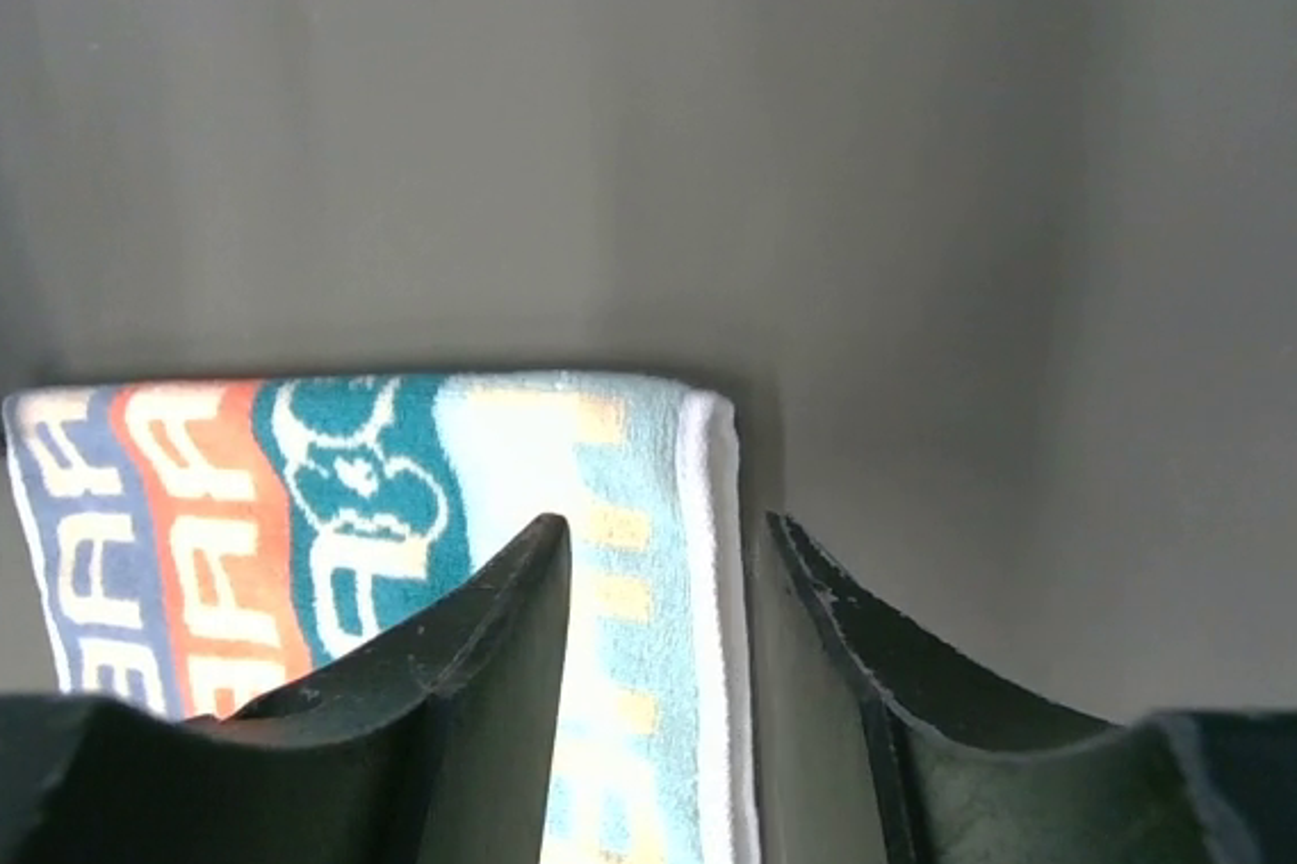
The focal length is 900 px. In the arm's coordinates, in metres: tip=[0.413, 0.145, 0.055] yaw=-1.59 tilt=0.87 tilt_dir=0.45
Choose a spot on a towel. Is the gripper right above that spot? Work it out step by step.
Towel: at (226, 532)
Where the gripper would land: (761, 489)
Error right in the image ≈ -0.171 m
Error up in the image ≈ -0.030 m
Image right, in the arm's axes = (cos(yaw), sin(yaw)) = (cos(-1.59), sin(-1.59)) = (-0.019, -1.000)
Image up, in the arm's axes = (-sin(yaw), cos(yaw)) = (1.000, -0.019)
Move = error right × image right + error up × image up = -0.171 × (-0.019, -1.000) + (-0.030) × (1.000, -0.019) = (-0.027, 0.172) m
Target = tip + move = (0.413, 0.145) + (-0.027, 0.172) = (0.386, 0.317) m
Length of the move = √((-0.027)² + 0.172²) = 0.174 m
Lined up (within 0.02 m)? 0.174 ≥ 0.02, so no
